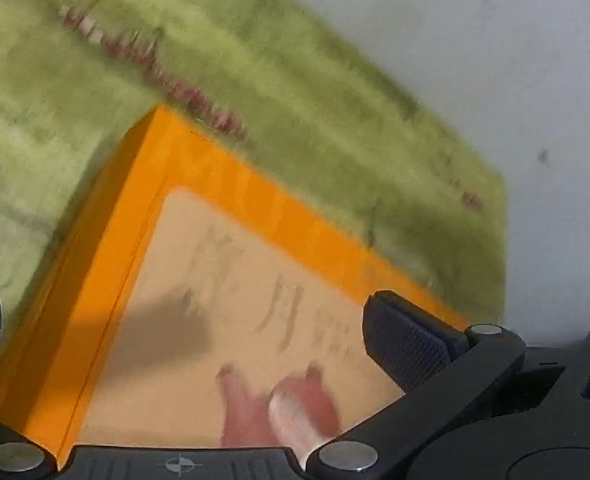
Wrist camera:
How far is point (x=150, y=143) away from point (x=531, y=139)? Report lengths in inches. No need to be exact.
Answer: 20 in.
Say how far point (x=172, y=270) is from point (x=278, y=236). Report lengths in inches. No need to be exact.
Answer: 3 in.
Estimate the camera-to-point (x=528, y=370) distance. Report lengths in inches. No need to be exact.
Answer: 4 in.
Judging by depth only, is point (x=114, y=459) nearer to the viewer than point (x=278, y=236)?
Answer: Yes.
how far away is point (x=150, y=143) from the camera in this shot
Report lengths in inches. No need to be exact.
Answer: 11 in.
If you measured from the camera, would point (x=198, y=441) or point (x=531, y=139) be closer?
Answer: Point (x=198, y=441).
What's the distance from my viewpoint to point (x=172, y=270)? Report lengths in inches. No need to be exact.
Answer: 10 in.
